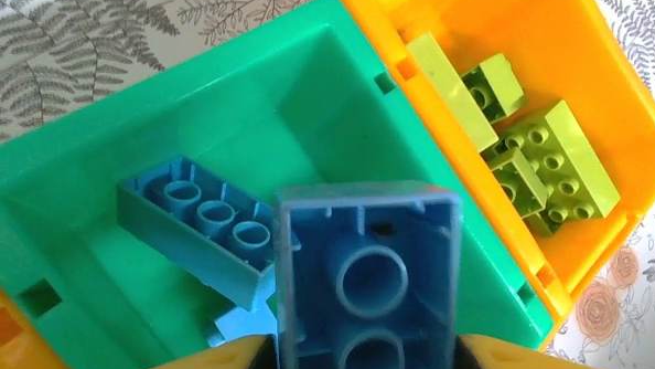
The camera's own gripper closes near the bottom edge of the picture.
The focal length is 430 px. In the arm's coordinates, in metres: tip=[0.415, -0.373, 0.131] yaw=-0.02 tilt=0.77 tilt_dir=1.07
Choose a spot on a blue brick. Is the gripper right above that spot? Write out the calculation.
Blue brick: pixel (369, 296)
Where the gripper would land: (364, 354)
Offset right in the picture ≈ -0.002 m
Offset up in the picture ≈ 0.013 m
Picture right, in the arm's axes = (cos(yaw), sin(yaw)) = (cos(-0.02), sin(-0.02)) = (1.000, -0.020)
Picture up, in the arm's axes = (-sin(yaw), cos(yaw)) = (0.020, 1.000)
Move = offset right * picture right + offset up * picture up = -0.002 * (1.000, -0.020) + 0.013 * (0.020, 1.000) = (-0.002, 0.013) m
Target = tip + move = (0.415, -0.373) + (-0.002, 0.013) = (0.413, -0.360) m
Distance to move = sqrt((-0.002)^2 + 0.013^2) = 0.013 m
Lined up (within 0.02 m)? 0.013 < 0.02, so yes
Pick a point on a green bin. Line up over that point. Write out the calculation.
Green bin: pixel (287, 86)
Where the gripper would land: (364, 354)
Offset right in the picture ≈ -0.002 m
Offset up in the picture ≈ 0.095 m
Picture right, in the arm's axes = (cos(yaw), sin(yaw)) = (cos(-0.02), sin(-0.02)) = (1.000, -0.020)
Picture up, in the arm's axes = (-sin(yaw), cos(yaw)) = (0.020, 1.000)
Move = offset right * picture right + offset up * picture up = -0.002 * (1.000, -0.020) + 0.095 * (0.020, 1.000) = (0.000, 0.095) m
Target = tip + move = (0.415, -0.373) + (0.000, 0.095) = (0.415, -0.278) m
Distance to move = sqrt(0.000^2 + 0.095^2) = 0.095 m
Lined up already (within 0.02 m)? 0.095 >= 0.02, so no
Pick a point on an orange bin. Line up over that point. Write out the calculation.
Orange bin: pixel (529, 9)
Where the gripper would land: (364, 354)
Offset right in the picture ≈ 0.112 m
Offset up in the picture ≈ 0.147 m
Picture right, in the arm's axes = (cos(yaw), sin(yaw)) = (cos(-0.02), sin(-0.02)) = (1.000, -0.020)
Picture up, in the arm's axes = (-sin(yaw), cos(yaw)) = (0.020, 1.000)
Move = offset right * picture right + offset up * picture up = 0.112 * (1.000, -0.020) + 0.147 * (0.020, 1.000) = (0.115, 0.145) m
Target = tip + move = (0.415, -0.373) + (0.115, 0.145) = (0.530, -0.228) m
Distance to move = sqrt(0.115^2 + 0.145^2) = 0.185 m
Lined up already (within 0.02 m)? 0.185 >= 0.02, so no
